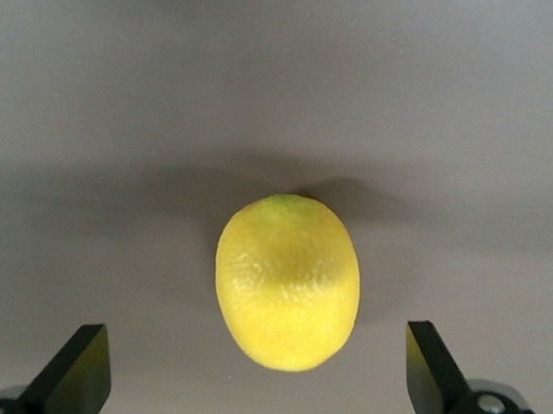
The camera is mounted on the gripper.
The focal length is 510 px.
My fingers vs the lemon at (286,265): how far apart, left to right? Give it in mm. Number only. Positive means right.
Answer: 9
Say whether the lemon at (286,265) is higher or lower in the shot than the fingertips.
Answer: higher
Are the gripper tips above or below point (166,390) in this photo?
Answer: above
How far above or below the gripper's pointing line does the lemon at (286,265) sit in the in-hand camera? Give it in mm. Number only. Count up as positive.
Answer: 10
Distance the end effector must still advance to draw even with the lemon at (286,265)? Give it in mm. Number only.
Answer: 31
